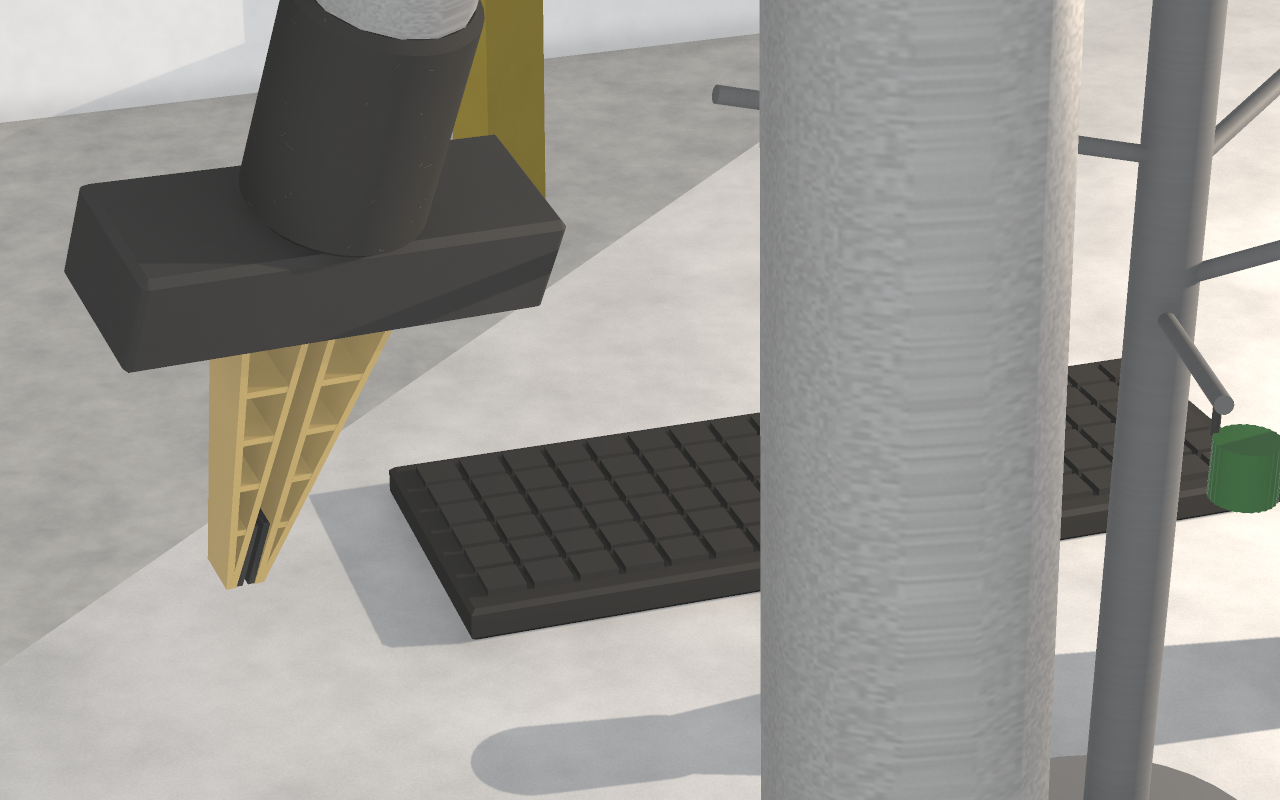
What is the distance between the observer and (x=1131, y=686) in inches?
35.50

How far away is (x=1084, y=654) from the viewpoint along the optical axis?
1.08 metres

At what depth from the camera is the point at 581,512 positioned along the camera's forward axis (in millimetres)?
1153

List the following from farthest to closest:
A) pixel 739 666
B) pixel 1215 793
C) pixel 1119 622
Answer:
1. pixel 739 666
2. pixel 1215 793
3. pixel 1119 622

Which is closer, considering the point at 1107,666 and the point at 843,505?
the point at 843,505

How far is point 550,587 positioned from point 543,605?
0.01 meters

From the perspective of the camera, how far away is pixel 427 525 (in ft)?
3.75

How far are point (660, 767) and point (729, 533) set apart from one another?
149 mm

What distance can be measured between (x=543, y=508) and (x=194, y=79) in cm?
244.8

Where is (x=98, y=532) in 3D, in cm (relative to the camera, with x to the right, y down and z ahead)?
(-48.5, 11.9, 249.5)

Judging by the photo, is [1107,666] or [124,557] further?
[124,557]

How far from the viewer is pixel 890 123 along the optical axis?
41.0cm

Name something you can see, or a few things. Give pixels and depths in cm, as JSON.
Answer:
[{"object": "cap", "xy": [1244, 468], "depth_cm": 75.5}]

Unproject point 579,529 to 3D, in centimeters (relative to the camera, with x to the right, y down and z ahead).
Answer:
(-2.5, 5.3, 113.7)

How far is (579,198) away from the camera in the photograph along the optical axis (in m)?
3.22

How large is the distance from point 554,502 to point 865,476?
72.5cm

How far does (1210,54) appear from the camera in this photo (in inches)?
31.85

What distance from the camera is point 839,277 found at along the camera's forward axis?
1.386 feet
